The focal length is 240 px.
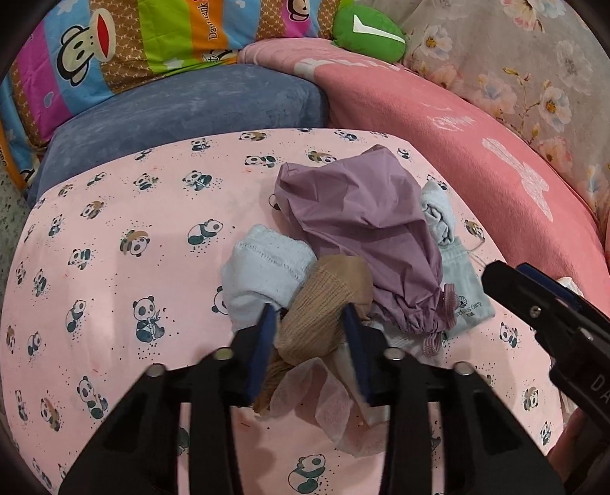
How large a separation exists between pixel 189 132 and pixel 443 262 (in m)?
0.438

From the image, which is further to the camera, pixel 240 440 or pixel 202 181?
pixel 202 181

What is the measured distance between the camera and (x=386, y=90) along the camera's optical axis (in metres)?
0.413

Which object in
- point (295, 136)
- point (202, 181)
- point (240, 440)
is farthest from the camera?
point (295, 136)

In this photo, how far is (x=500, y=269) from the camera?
85mm

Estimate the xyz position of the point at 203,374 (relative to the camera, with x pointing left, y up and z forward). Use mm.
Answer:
(33, -41, 64)

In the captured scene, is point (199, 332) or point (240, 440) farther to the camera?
point (199, 332)

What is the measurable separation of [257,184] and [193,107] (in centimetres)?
30.3

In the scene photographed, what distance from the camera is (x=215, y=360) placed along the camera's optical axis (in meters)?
0.072

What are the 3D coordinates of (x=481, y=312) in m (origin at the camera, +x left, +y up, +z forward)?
(-0.168, -0.062, 0.173)

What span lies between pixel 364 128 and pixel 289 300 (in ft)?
1.566

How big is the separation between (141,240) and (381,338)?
202mm

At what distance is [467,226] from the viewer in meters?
0.248

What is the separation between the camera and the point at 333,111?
1.763 feet

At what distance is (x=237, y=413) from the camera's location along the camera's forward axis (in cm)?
11.6

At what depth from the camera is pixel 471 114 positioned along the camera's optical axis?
1.666ft

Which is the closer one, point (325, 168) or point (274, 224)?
point (325, 168)

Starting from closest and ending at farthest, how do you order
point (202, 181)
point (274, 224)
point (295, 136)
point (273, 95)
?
point (274, 224)
point (202, 181)
point (295, 136)
point (273, 95)

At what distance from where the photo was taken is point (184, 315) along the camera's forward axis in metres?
0.146

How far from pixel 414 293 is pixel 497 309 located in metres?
0.152

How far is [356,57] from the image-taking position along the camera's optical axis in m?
0.609

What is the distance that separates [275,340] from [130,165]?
0.291 meters

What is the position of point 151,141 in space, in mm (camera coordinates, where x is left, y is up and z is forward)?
(262, 180, 312)
